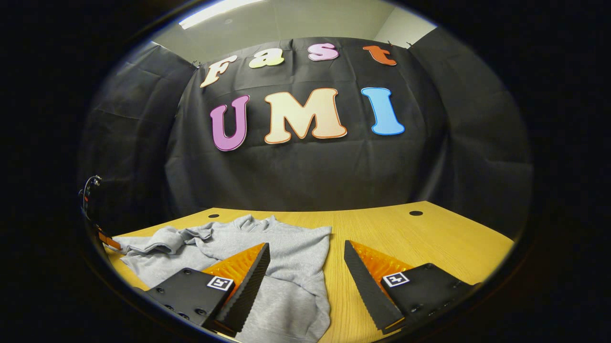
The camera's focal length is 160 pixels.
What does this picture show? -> A gripper's two black and orange fingers are over a wooden table with a grey piece of clothing on it, in front of a black backdrop with colorful letters spelling "Fast UMI".
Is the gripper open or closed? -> It is open.
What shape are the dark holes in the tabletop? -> The holes in the tabletop look round.
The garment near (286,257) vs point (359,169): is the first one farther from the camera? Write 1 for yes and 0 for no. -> 0
